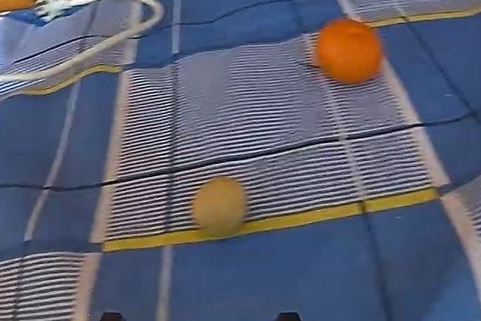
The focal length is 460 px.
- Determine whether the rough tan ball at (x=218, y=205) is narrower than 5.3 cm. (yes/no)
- Yes.
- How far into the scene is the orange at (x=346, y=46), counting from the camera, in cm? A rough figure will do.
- 24 cm.
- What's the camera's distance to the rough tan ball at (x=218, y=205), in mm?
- 203 mm.
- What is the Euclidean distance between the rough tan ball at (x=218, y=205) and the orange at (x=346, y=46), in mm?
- 123 mm.
